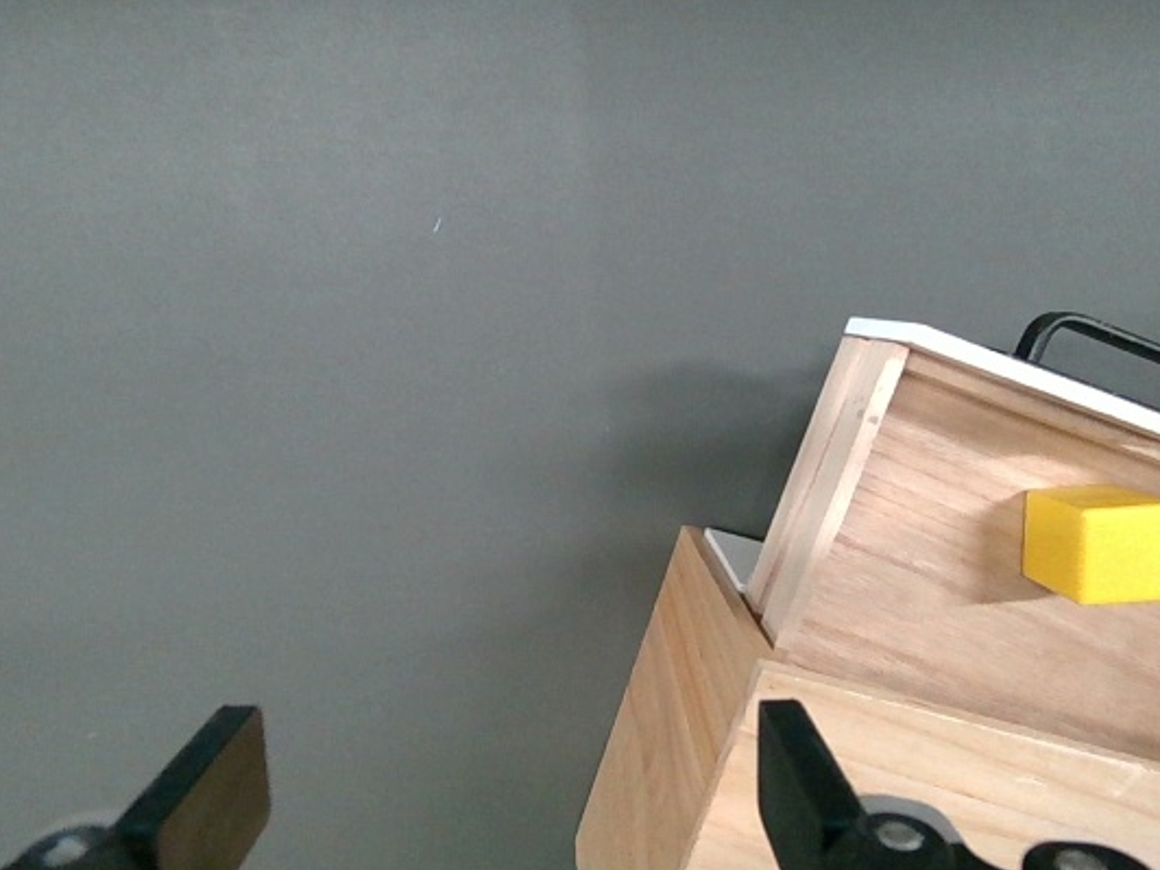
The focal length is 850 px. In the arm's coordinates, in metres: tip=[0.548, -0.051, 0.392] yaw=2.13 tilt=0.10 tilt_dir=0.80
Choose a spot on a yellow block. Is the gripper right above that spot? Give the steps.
Yellow block: at (1097, 539)
Where the gripper would land: (539, 421)
Gap right in the image ≈ 0.271 m
Gap up in the image ≈ -0.036 m
Image right, in the arm's axes = (cos(yaw), sin(yaw)) = (cos(2.13), sin(2.13)) = (-0.531, 0.848)
Image up, in the arm's axes = (-sin(yaw), cos(yaw)) = (-0.848, -0.531)
Move = gap right × image right + gap up × image up = 0.271 × (-0.531, 0.848) + (-0.036) × (-0.848, -0.531) = (-0.113, 0.249) m
Target = tip + move = (0.548, -0.051) + (-0.113, 0.249) = (0.435, 0.198) m
Distance to move = √((-0.113)² + 0.249²) = 0.273 m
Lined up (within 0.02 m)? 0.273 ≥ 0.02, so no
